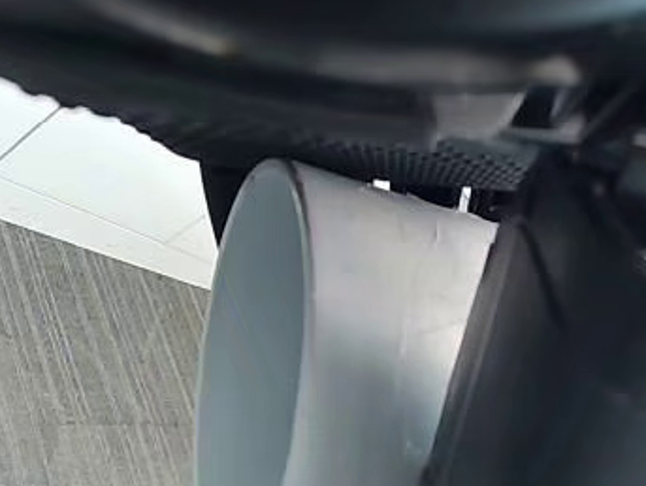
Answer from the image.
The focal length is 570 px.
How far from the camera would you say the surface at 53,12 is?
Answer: About 2.6 in.
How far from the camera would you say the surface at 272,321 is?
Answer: About 6.2 in.
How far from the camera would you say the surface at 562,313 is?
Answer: About 2.4 in.
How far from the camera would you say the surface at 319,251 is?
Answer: About 4.2 in.
